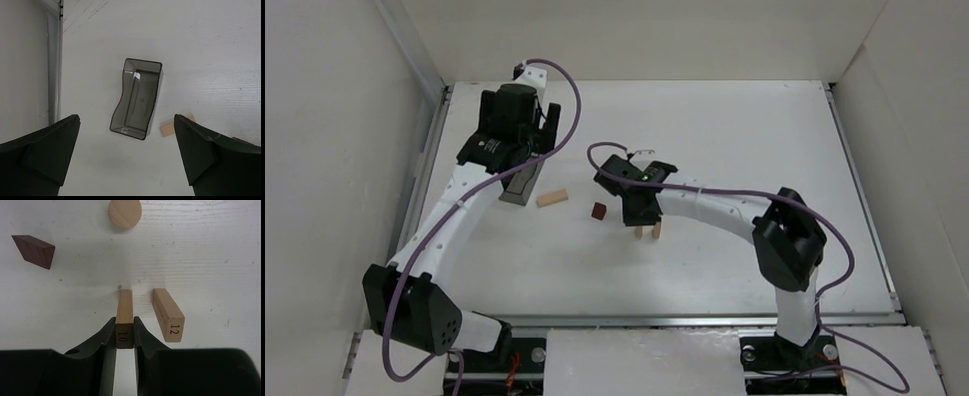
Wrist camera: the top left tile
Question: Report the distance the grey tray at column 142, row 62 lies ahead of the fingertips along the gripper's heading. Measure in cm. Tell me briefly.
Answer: Roughly 19.3 centimeters ahead of the tips.

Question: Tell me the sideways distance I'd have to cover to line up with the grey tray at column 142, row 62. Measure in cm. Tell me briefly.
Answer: Roughly 2.9 centimeters to the right.

